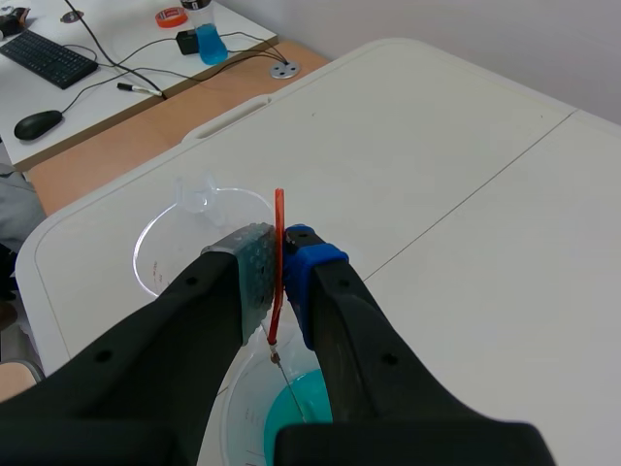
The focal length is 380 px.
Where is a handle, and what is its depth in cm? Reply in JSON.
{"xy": [250, 106], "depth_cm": 48.6}
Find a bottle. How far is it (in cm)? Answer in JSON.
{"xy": [212, 49], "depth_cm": 94.3}
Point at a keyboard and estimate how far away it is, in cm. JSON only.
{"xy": [50, 60], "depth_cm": 103.6}
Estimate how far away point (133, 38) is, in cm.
109.3
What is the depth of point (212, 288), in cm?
8.7
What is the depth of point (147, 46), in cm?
105.3
